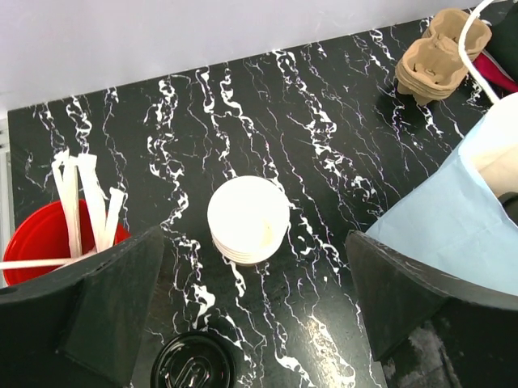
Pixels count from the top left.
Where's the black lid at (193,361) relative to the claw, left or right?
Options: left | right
left
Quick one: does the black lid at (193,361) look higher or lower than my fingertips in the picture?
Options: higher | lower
lower
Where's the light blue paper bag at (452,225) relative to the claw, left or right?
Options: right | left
right
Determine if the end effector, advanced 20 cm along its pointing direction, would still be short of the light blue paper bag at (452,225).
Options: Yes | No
No
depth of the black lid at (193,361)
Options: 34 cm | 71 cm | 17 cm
34 cm
